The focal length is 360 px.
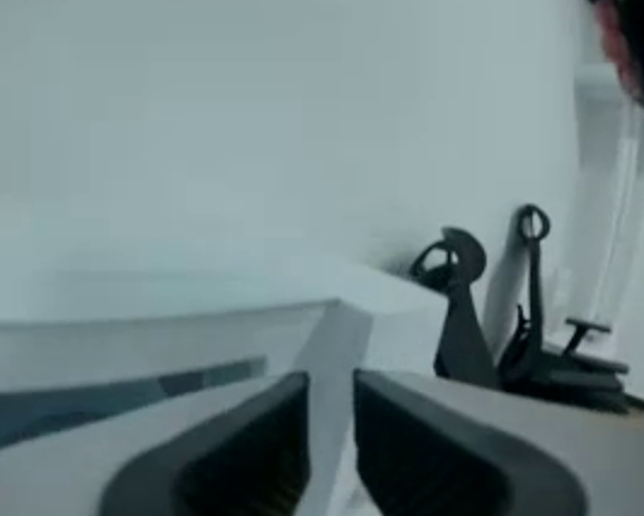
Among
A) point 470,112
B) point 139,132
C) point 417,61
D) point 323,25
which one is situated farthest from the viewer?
point 470,112

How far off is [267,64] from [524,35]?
1415mm

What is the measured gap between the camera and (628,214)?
229.7 cm

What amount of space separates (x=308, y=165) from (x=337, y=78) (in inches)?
8.02

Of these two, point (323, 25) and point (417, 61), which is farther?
point (417, 61)

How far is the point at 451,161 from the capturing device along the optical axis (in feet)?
3.64

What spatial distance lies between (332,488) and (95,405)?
30.9 centimetres

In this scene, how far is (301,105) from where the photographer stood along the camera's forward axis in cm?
68.0

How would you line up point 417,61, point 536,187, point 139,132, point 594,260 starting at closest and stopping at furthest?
1. point 139,132
2. point 417,61
3. point 536,187
4. point 594,260

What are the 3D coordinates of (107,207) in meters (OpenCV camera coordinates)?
(-0.324, -0.069, 0.501)

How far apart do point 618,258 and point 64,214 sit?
125.69 inches

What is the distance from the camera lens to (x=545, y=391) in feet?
5.23

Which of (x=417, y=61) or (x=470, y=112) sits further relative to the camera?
(x=470, y=112)

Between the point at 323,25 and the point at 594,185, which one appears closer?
the point at 323,25

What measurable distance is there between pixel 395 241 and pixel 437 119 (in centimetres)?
38.6

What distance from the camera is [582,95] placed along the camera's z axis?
90.27 inches

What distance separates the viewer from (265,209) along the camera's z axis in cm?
68.9

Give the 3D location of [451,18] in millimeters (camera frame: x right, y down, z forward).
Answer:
(410, -730, 947)

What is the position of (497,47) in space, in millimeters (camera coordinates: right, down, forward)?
(690, -794, 1189)

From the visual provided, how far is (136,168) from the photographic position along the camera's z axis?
514mm

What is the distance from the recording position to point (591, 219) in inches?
99.14

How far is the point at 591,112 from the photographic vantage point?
8.081 ft

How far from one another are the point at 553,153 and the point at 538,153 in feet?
0.99
